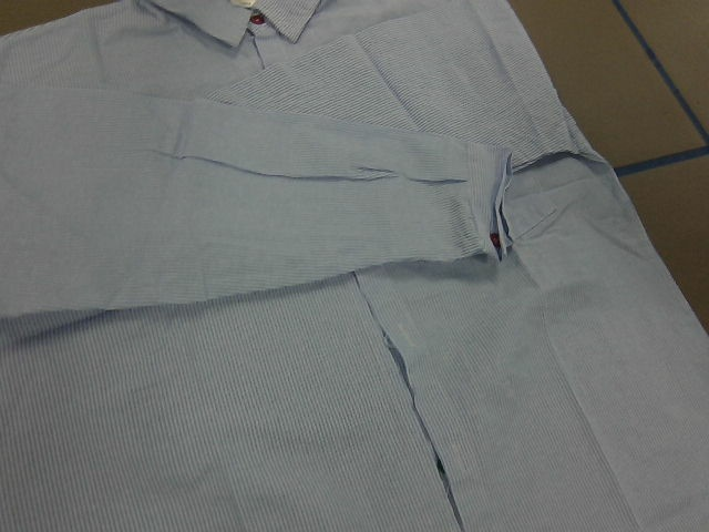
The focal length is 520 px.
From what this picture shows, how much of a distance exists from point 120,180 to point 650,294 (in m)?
0.453

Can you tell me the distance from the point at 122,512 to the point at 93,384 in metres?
0.082

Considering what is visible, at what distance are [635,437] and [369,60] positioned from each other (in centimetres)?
39.8

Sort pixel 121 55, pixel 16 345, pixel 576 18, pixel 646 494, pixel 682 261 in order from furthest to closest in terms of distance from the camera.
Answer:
pixel 576 18 > pixel 682 261 > pixel 121 55 > pixel 646 494 > pixel 16 345

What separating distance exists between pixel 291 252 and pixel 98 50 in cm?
24.3

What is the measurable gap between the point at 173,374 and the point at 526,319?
0.269 m

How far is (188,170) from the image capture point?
408 mm

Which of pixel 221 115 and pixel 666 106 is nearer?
pixel 221 115

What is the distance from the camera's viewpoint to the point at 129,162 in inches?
15.71

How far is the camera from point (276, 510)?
1.075 ft

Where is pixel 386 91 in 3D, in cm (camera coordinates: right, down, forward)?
(2.9, -16.5, 47.9)

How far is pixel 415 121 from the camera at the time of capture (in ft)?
1.557

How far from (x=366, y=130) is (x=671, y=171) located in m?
0.315

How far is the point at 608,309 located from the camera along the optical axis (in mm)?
437

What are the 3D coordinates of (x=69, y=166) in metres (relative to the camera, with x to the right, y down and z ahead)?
(-0.215, -0.077, 0.388)

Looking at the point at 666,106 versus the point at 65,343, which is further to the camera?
the point at 666,106

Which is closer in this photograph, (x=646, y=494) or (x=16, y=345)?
(x=16, y=345)

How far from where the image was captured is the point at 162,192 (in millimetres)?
396

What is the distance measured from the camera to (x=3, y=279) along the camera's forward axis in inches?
13.72

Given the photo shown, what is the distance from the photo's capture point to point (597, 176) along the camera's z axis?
1.600 feet

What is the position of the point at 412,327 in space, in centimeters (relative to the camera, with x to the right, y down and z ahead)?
(4.4, 4.4, 39.2)

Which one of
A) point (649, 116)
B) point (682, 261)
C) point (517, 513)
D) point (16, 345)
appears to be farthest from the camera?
point (649, 116)

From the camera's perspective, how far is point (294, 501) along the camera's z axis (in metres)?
0.332
